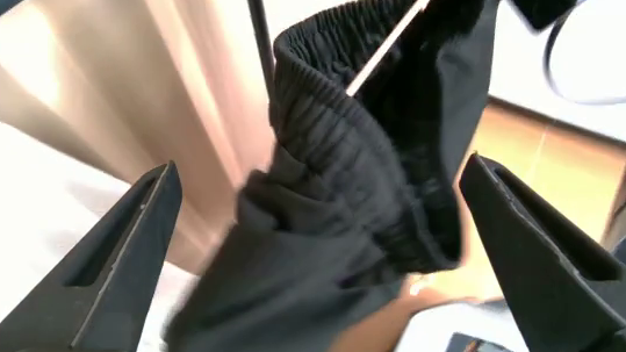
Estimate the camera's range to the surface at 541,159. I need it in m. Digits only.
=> 1.562
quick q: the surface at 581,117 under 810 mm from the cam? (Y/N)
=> N
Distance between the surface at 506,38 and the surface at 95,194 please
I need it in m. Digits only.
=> 1.481
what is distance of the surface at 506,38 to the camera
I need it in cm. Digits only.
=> 144.4
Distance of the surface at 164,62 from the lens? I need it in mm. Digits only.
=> 611
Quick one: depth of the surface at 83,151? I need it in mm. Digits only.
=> 512
